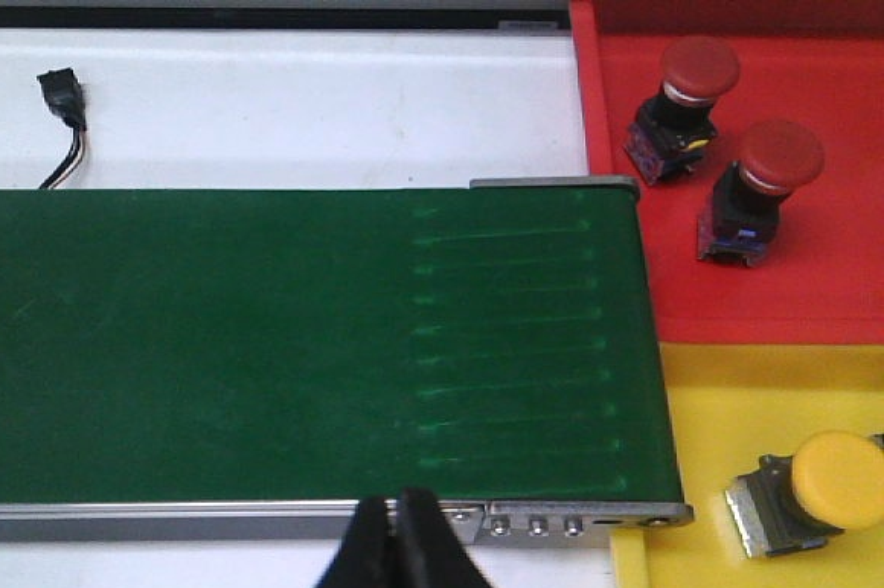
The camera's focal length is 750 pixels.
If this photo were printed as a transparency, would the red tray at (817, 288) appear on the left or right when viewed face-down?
left
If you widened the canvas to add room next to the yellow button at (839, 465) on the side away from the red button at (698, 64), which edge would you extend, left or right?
right
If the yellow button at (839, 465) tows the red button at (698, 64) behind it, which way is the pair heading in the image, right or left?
right
